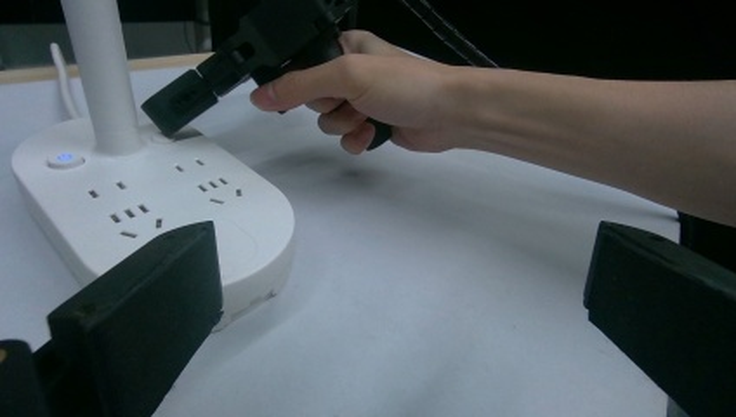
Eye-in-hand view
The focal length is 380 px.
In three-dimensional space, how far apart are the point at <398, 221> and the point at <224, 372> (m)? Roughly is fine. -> Looks like 0.15 metres.
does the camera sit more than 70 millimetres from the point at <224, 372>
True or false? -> true
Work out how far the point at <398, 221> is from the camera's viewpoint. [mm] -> About 265 millimetres from the camera.
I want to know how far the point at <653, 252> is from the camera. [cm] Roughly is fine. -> 7 centimetres, roughly.
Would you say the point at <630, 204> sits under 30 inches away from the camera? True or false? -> true
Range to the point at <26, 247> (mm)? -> I'd estimate 194 millimetres.
